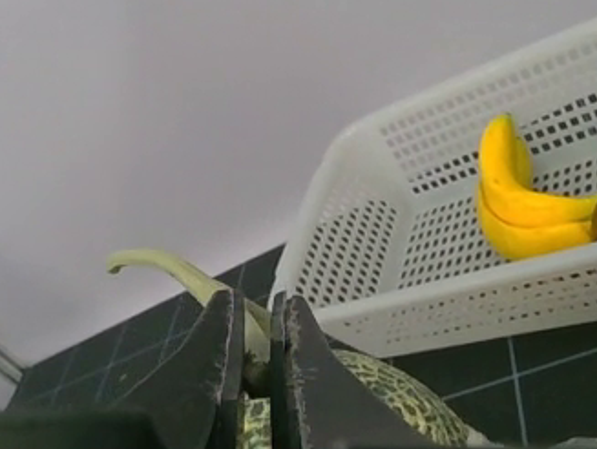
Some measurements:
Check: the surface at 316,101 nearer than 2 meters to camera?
yes

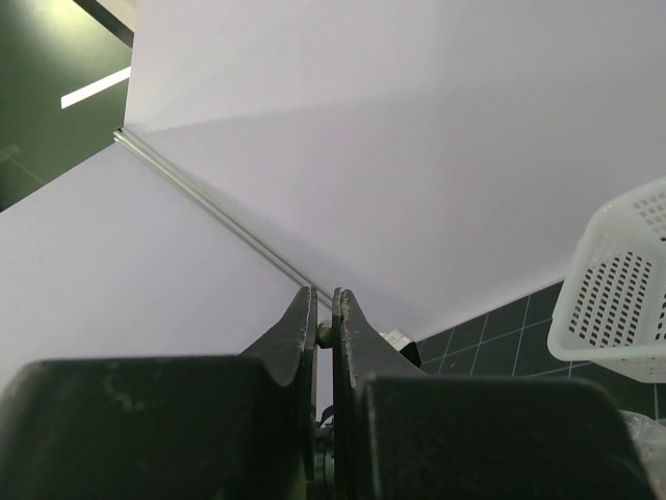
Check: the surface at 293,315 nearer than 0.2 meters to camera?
yes

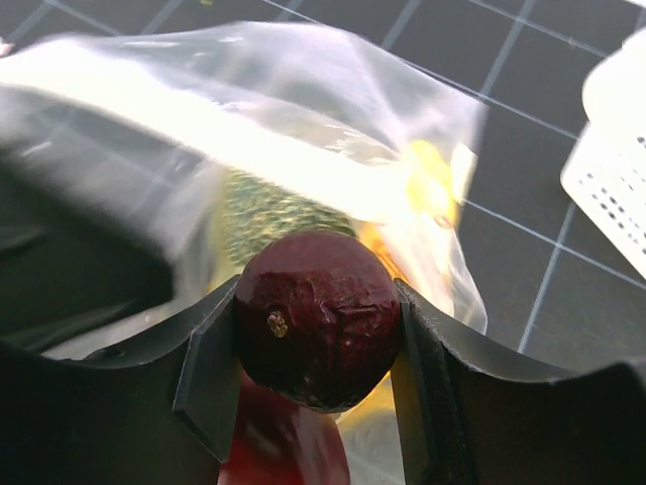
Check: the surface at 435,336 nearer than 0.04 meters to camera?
no

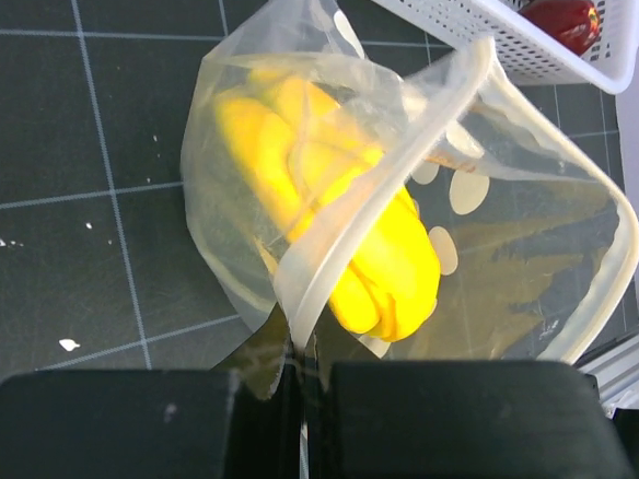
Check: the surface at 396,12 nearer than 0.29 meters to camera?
no

